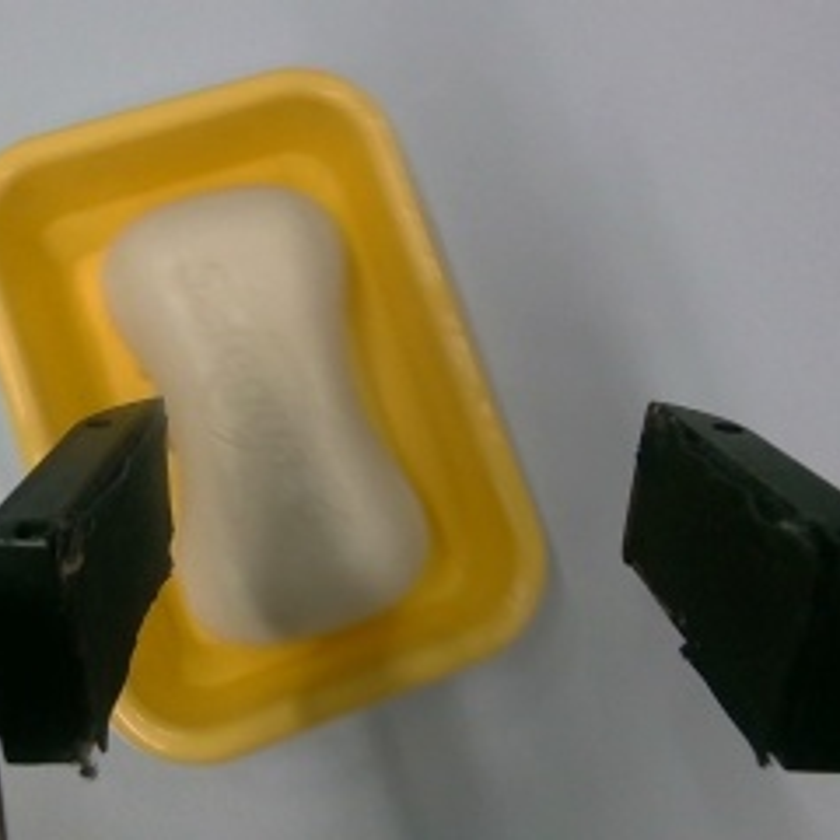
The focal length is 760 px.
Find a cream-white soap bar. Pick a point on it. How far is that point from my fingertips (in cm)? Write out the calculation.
Where the fingertips would meet: at (383, 478), depth ≈ 11.2 cm
Cream-white soap bar: at (302, 533), depth ≈ 14.1 cm
Forward = object depth - fingertip depth = 14.1 - 11.2 = 2.9 cm
Right of the fingertips ≈ -1.3 cm
Down from the fingertips ≈ 1.3 cm
Total distance = sqrt(forward^2 + right^2 + down^2) = sqrt(2.9^2 + (-1.3)^2 + 1.3^2) = 3.4 cm
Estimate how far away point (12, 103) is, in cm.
18.8
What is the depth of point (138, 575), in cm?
9.0
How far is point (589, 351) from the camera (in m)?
0.196
